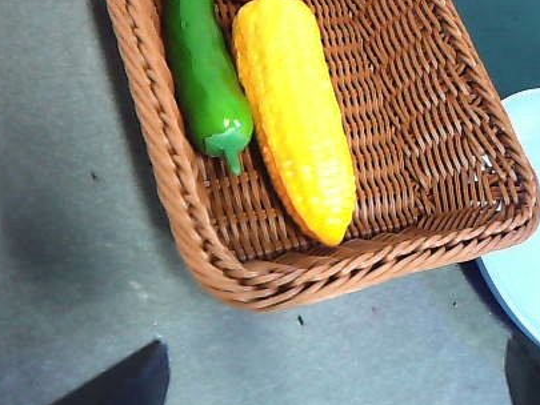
**How far does the hand have to reach forward to get level with the corn seen at 283,71?**
20 centimeters

**How far do I need to slide sideways to line up with the corn seen at 283,71?**
left 3 centimeters

**In the eye-in-hand camera, how far vertically is the corn seen at 283,71 from the gripper's approach line?**
up 3 centimeters

**Moving forward 10 centimeters along where it's aimed, does the hand stay short of the brown wicker basket seen at 450,193?**
yes

**How far forward until the jaws are level with the green pepper seen at 212,100?**
19 centimeters

